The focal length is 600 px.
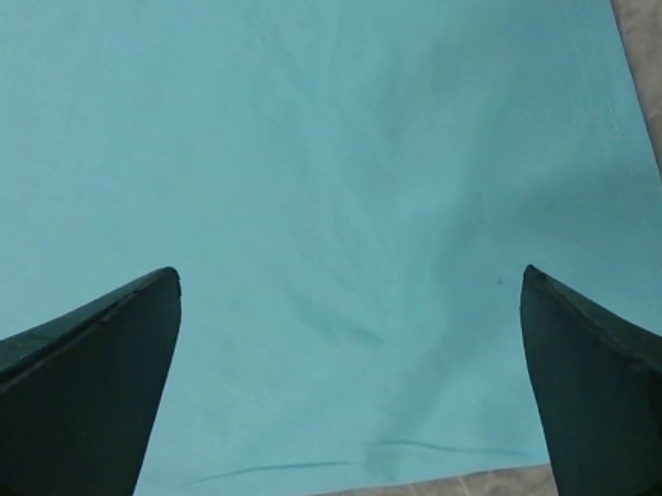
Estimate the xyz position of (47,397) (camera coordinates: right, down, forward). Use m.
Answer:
(-0.043, 0.022, 0.094)

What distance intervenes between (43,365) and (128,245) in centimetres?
20.5

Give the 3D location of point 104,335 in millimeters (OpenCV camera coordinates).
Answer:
(-41, 16, 112)

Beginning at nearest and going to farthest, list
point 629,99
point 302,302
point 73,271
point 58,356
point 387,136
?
point 58,356, point 629,99, point 387,136, point 302,302, point 73,271

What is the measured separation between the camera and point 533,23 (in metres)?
0.220

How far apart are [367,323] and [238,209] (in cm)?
7.6

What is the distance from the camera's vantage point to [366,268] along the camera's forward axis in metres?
0.257

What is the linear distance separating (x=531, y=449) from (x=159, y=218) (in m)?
0.194

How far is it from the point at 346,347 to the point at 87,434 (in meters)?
0.167

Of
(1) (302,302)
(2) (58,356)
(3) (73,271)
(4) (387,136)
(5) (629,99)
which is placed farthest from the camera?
(3) (73,271)

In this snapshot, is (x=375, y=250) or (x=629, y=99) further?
(x=375, y=250)

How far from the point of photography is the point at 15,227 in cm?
30.7

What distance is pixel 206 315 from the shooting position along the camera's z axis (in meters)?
0.284

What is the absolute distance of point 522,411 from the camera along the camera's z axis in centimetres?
24.8

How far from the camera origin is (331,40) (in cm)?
24.5

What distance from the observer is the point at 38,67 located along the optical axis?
28.7cm

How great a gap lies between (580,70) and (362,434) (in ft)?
0.585

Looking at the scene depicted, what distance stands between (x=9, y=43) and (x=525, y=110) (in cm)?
24.3

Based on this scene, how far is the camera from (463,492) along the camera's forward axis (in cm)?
26.3

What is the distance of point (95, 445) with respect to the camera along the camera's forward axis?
109 millimetres

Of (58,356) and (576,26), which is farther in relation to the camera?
(576,26)

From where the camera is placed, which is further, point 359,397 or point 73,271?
point 73,271

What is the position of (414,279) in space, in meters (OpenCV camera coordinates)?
(0.035, 0.013, 0.252)
